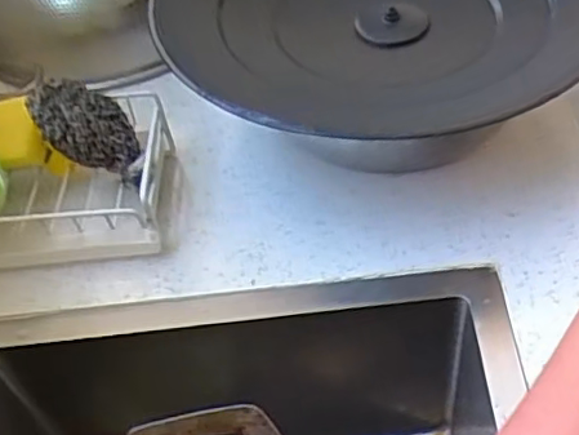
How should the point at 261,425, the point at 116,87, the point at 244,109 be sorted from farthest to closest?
the point at 116,87 > the point at 244,109 > the point at 261,425

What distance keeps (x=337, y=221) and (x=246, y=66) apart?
135 millimetres

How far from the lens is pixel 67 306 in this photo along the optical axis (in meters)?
0.573

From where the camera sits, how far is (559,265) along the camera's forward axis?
1.715 ft

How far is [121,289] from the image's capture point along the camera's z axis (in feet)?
1.870

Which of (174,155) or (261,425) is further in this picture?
(174,155)

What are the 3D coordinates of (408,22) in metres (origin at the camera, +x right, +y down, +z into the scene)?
(0.101, -0.165, 0.624)

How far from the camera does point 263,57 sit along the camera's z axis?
581mm

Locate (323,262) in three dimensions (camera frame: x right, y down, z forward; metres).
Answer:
(0.026, 0.034, 0.559)

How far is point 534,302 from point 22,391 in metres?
0.391

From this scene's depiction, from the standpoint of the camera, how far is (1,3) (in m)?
0.733

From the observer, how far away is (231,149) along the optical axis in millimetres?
666

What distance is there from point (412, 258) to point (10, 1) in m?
0.455

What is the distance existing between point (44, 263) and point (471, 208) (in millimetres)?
332

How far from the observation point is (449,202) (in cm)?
58.1

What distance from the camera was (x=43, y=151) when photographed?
0.603 meters

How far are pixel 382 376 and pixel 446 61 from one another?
0.964ft

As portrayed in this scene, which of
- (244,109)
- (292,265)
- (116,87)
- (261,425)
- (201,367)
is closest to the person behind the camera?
(261,425)

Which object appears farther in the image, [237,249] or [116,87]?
[116,87]

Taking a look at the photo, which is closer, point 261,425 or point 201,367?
point 261,425

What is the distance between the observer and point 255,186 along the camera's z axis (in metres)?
0.629

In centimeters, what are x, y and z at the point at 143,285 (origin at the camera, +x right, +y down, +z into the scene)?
(-10.7, 5.2, 56.9)

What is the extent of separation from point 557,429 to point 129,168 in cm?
40.0
